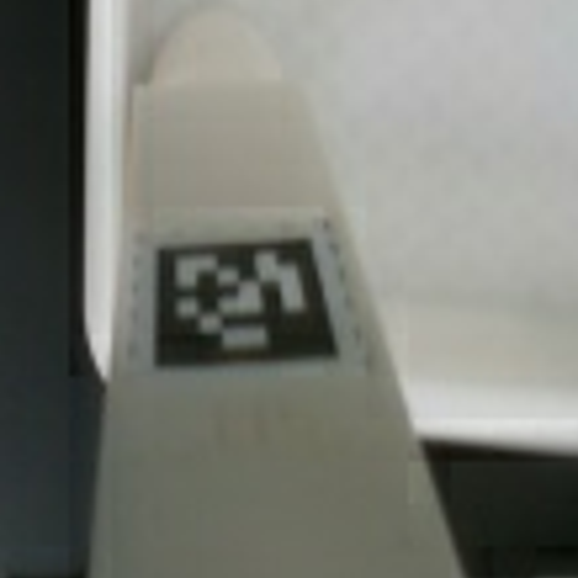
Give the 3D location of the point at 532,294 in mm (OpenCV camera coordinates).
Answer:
(56, 0, 200)

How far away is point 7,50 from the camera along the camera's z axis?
0.573 feet

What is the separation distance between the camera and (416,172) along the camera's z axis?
0.624 ft

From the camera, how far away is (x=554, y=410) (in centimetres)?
18.5

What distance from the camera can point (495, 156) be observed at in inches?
7.55

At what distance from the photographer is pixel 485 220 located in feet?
0.639

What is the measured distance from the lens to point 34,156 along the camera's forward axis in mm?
180

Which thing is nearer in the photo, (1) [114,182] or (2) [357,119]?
(1) [114,182]

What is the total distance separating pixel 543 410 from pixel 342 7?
64mm

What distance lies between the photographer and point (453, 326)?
0.193 m

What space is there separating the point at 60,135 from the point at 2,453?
4.7 centimetres

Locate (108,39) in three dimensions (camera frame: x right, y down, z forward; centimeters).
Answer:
(-3.3, -2.6, 15.0)

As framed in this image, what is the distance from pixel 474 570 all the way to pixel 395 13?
83mm

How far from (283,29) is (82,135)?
4.6 cm

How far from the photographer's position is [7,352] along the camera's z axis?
0.622ft

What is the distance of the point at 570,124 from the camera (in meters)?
0.192

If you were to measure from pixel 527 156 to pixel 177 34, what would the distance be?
8.0cm

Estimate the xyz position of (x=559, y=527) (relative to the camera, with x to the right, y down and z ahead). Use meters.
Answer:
(0.066, 0.033, 0.216)
